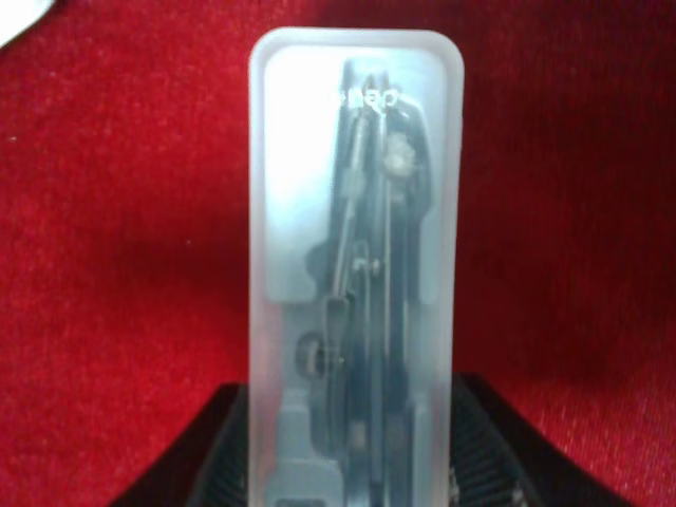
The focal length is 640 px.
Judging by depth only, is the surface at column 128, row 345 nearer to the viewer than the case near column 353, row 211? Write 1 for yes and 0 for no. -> 0
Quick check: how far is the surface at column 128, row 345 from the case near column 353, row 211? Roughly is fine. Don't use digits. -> Six centimetres
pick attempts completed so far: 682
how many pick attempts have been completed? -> 682 pick attempts
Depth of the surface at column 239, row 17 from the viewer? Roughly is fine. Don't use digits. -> Thirteen centimetres
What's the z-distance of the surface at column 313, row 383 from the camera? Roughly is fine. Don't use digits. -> Eleven centimetres
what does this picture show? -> a translucent plastic case with metal drawing tools, like a compass, inside it, seen over a red cloth.
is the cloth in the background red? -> yes, it's red
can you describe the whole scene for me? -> a long, clear-ish plastic case with rounded corners is in the middle, with thin metal tools visible through it. dark gripper fingers are on both sides near the bottom, and the background is a fuzzy red fabric. a bit of something white pokes in at the top left corner.
